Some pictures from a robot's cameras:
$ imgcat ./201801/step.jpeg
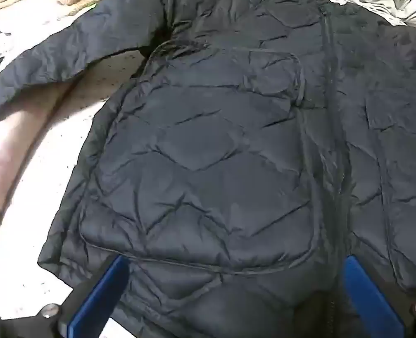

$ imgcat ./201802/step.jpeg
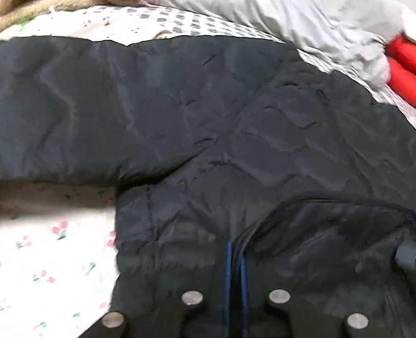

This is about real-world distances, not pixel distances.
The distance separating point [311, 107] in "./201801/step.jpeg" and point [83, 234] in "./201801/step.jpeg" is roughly 29.8 cm.
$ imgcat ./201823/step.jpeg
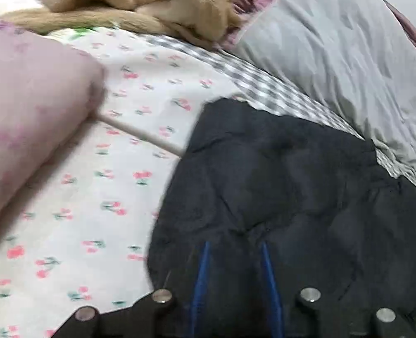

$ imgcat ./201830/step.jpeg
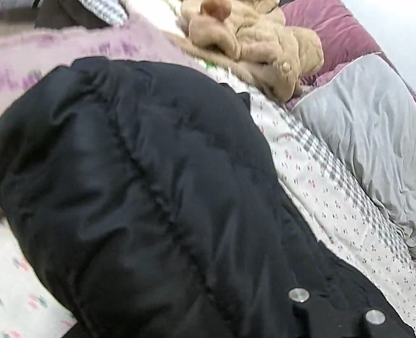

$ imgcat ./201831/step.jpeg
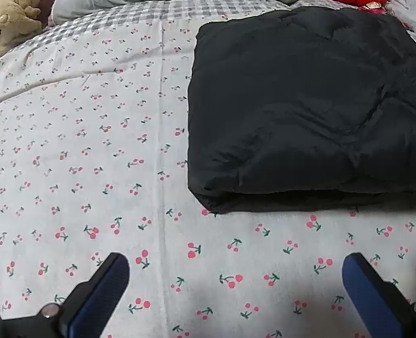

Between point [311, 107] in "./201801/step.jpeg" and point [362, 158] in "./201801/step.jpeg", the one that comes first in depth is point [362, 158] in "./201801/step.jpeg".
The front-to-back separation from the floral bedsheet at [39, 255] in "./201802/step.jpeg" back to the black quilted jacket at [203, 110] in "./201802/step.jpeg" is 10.5 cm.
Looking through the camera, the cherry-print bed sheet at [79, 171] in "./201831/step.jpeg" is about 26.2 cm away.
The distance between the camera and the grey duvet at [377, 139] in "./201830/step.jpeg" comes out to 74.3 cm.
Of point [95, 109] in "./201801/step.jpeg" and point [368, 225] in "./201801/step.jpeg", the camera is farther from point [95, 109] in "./201801/step.jpeg".
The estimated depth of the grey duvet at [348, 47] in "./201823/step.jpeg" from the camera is 52.7 cm.
